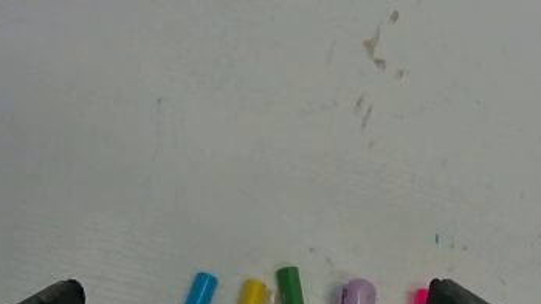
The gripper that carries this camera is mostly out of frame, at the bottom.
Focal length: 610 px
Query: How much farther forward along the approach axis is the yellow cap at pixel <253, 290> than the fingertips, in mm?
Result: ~97 mm
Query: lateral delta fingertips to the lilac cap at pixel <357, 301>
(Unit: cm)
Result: right 4.1 cm
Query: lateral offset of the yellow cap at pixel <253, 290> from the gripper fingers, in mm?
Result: left 14 mm
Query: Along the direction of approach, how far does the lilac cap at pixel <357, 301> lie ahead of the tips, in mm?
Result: ~90 mm
